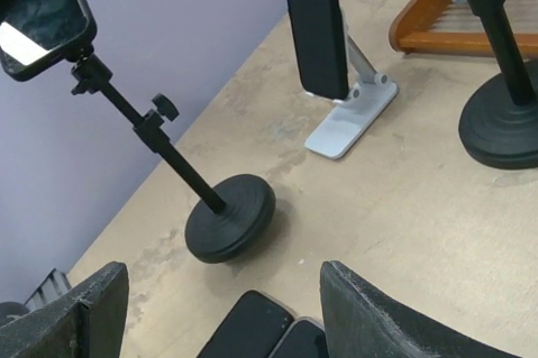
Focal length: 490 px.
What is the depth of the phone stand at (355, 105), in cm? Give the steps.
True size ≈ 11.0 cm
Edge pixels: (336, 158), (371, 65)
Size in pixels = √((371 − 336)² + (158 − 65)²) = 99 px
Distance = focal length × true size / size in pixels = 490 × 11.0 / 99 = 54.4 cm
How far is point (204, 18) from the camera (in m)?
0.81
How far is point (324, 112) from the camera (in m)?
0.60
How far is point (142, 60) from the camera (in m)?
0.78
